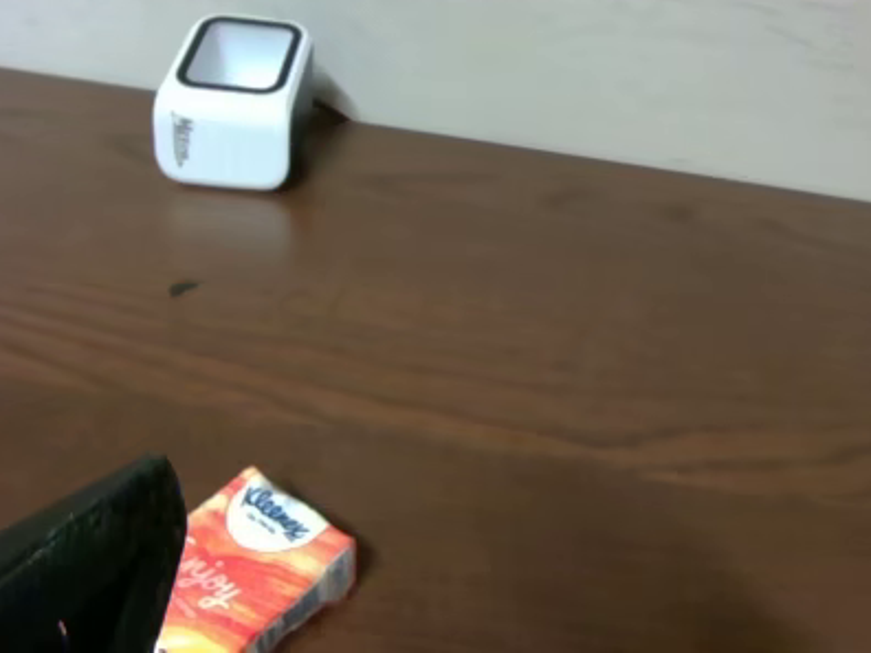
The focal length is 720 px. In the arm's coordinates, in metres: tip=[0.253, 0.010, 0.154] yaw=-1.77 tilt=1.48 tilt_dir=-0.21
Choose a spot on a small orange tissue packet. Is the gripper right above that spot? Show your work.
Small orange tissue packet: pixel (265, 572)
Where the gripper would land: below the picture
Offset right in the picture ≈ -0.070 m
Offset up in the picture ≈ 0.077 m
Picture right, in the arm's axes = (cos(yaw), sin(yaw)) = (cos(-1.77), sin(-1.77)) = (-0.198, -0.980)
Picture up, in the arm's axes = (-sin(yaw), cos(yaw)) = (0.980, -0.198)
Move = offset right × picture right + offset up × picture up = -0.070 × (-0.198, -0.980) + 0.077 × (0.980, -0.198) = (0.089, 0.053) m
Goal = tip + move = (0.253, 0.010) + (0.089, 0.053) = (0.342, 0.063) m
Length of the move = √(0.089² + 0.053²) = 0.104 m
Lined up (within 0.02 m)? 0.104 ≥ 0.02, so no
